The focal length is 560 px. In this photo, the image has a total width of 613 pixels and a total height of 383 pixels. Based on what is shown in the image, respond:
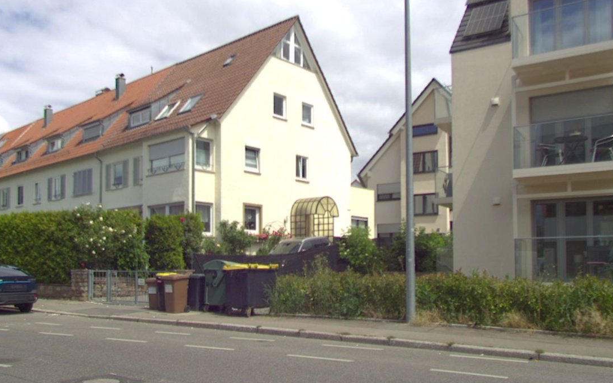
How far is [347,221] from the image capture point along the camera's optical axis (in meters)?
33.6

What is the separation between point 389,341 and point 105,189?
25.5 m

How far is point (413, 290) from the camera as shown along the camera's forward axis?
12360mm

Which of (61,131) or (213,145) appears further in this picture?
(61,131)

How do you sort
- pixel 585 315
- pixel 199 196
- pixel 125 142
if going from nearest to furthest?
pixel 585 315 < pixel 199 196 < pixel 125 142

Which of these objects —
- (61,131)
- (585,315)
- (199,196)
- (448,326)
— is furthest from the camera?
(61,131)

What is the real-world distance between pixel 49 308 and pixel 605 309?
50.5 ft

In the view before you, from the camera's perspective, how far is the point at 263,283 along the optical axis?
1445cm

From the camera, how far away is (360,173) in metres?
40.2

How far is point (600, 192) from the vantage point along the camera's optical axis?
14.4 meters

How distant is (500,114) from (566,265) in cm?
437

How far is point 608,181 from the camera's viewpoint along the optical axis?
593 inches

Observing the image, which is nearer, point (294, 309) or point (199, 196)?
point (294, 309)

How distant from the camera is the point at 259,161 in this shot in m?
28.1

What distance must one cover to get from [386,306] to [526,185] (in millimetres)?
5726

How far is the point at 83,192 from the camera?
33.5 meters

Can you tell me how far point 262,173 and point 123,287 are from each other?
10093 mm

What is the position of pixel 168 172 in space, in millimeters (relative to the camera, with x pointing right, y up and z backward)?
(-6466, 850, -26060)

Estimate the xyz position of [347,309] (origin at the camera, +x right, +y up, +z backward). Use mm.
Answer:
(951, -2702, -13238)

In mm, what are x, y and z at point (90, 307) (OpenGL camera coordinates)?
(-7195, -3724, -17906)

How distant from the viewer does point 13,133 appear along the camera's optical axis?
52616mm

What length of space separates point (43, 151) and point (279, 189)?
21.1 m
